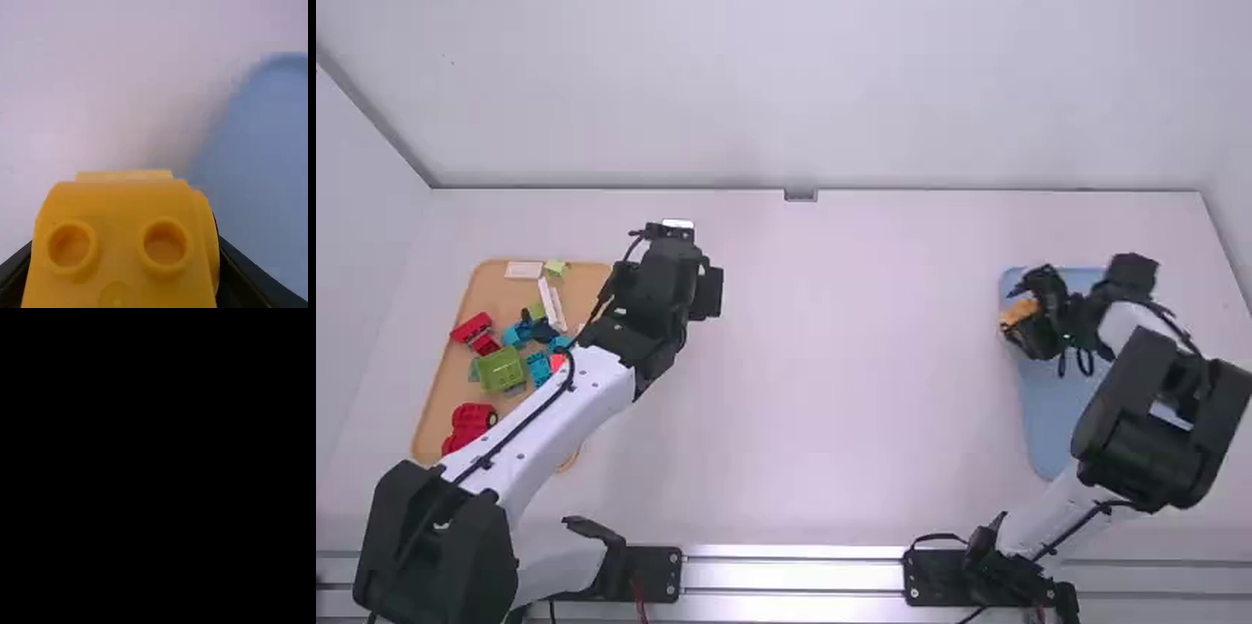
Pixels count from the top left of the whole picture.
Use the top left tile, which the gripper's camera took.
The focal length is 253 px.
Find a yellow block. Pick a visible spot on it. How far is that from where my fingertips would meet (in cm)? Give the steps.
Where the fingertips would meet: pixel (128, 249), depth ≈ 9.5 cm
Yellow block: pixel (120, 276), depth ≈ 5.5 cm
Ahead = object depth - fingertip depth = 5.5 - 9.5 = -4.0 cm
Right of the fingertips ≈ -0.2 cm
Down from the fingertips ≈ -0.8 cm
Total distance = sqrt(ahead^2 + right^2 + down^2) = sqrt((-4.0)^2 + (-0.2)^2 + (-0.8)^2) = 4.1 cm
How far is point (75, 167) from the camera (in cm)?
15.7
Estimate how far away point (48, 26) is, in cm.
16.4
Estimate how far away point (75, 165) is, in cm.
15.7
